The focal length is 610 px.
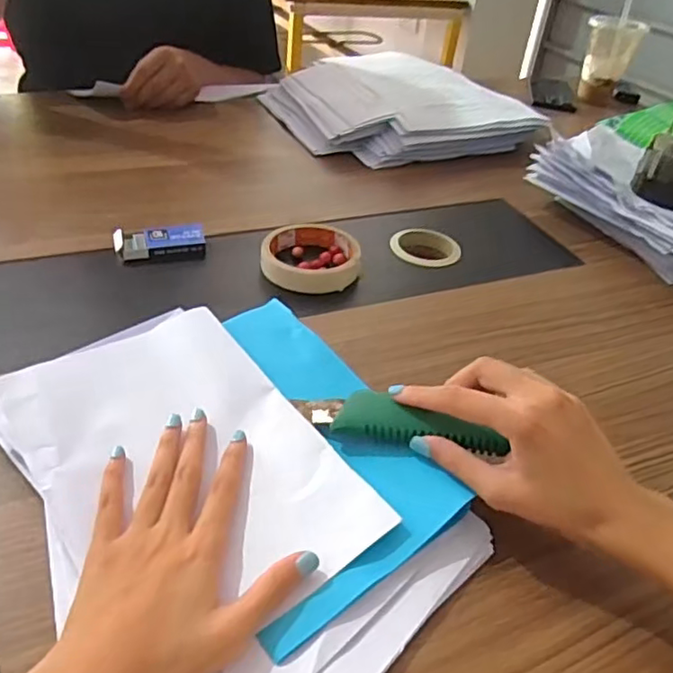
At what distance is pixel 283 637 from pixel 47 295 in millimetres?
359

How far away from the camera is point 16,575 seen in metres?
0.310

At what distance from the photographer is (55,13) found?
1.013m

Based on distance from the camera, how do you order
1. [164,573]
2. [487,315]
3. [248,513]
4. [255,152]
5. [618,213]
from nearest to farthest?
1. [164,573]
2. [248,513]
3. [487,315]
4. [618,213]
5. [255,152]

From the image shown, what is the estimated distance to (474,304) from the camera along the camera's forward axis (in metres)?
0.559

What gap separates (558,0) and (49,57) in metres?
1.418

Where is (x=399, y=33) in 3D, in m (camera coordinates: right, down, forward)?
(0.220, -1.064, 2.159)

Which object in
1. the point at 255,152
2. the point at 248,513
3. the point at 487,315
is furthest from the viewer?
the point at 255,152

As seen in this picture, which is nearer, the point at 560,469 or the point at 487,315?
the point at 560,469

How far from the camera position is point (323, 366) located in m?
0.416

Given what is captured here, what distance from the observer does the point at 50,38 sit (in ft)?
3.377

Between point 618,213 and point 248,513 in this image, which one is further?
point 618,213

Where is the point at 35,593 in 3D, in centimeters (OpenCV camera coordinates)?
(-14.9, 12.8, 30.5)

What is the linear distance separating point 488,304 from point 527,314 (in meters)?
0.036

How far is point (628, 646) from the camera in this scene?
1.023 feet

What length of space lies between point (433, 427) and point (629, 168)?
48.9 centimetres

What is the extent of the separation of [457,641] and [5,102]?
84.9cm

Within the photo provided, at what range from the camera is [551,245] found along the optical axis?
0.648m

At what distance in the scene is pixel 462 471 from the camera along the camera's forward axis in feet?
1.128

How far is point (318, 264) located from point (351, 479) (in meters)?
0.257

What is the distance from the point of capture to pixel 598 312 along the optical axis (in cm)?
56.1

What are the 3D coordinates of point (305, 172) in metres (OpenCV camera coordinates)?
(-0.038, -0.200, 0.747)

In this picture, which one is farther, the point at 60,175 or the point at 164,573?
the point at 60,175
